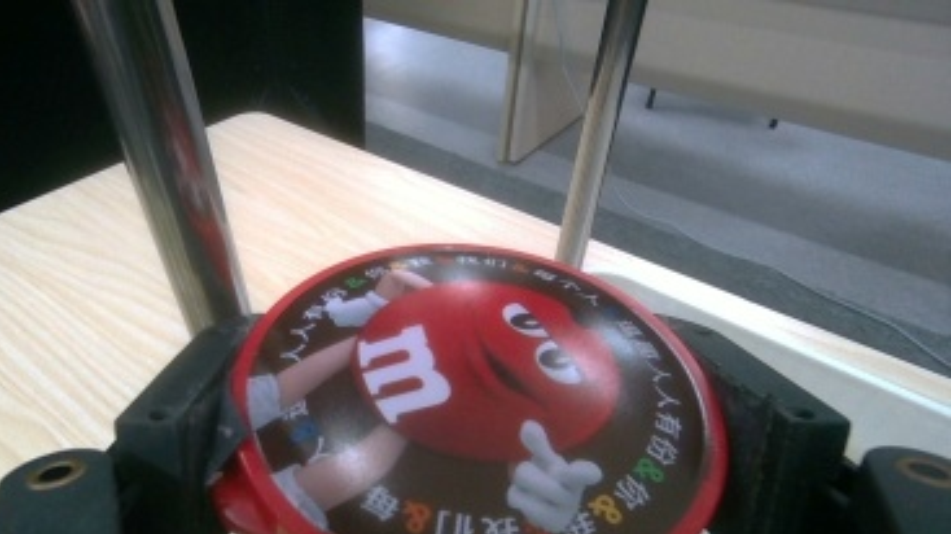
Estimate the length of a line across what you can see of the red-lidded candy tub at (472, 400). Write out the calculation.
Real size ≈ 6.1 cm
Edge pixels: (255, 434), (721, 434)
Size in the image = 721 - 255 = 466 px
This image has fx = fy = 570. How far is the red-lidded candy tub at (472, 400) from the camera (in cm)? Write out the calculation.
Depth = focal length × real size / size in the image = 570 × 6.1 / 466 = 7.5 cm
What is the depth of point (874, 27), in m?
1.132
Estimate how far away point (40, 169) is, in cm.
86.9
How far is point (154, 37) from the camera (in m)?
0.071
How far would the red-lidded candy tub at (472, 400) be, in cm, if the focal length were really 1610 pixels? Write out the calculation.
Depth = focal length × real size / size in the image = 1610 × 6.1 / 466 = 21.1 cm
